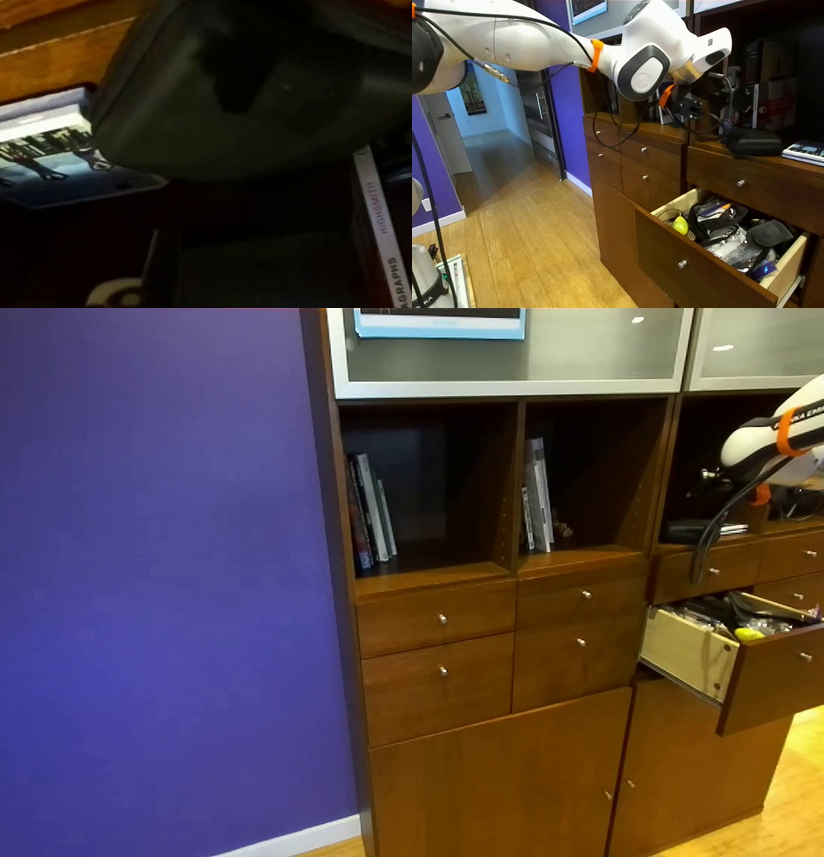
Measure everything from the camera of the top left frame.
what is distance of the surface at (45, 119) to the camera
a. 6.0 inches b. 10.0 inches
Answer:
b
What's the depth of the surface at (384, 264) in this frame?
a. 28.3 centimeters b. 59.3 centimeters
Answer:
a
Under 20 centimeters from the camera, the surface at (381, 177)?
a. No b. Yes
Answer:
a
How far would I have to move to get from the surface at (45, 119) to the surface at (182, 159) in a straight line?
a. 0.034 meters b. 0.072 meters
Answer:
b
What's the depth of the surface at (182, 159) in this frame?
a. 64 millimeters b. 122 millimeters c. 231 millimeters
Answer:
c
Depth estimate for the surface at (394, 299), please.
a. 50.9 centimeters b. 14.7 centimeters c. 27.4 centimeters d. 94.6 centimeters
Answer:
c
